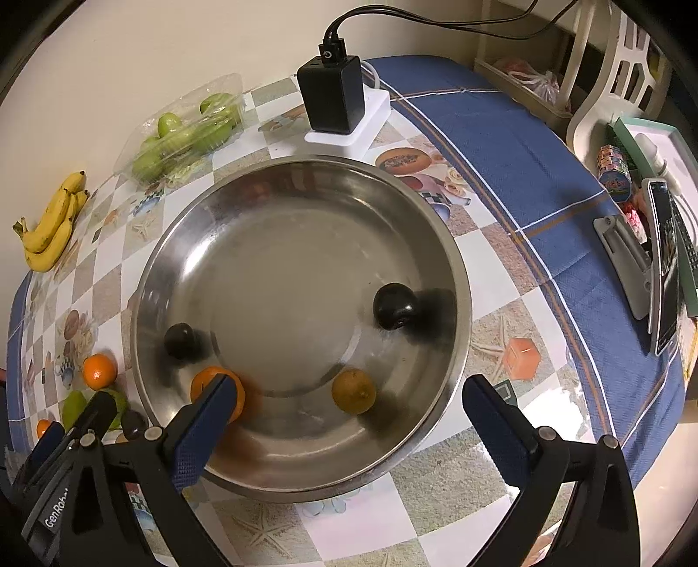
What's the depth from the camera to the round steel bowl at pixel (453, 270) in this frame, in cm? ~14.2 cm
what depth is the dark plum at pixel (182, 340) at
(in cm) ~16.0 cm
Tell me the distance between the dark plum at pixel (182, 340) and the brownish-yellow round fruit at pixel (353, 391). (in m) ~0.122 m
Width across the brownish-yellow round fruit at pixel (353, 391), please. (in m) ~0.025 m
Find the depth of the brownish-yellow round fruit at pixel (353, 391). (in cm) ~13.7 cm
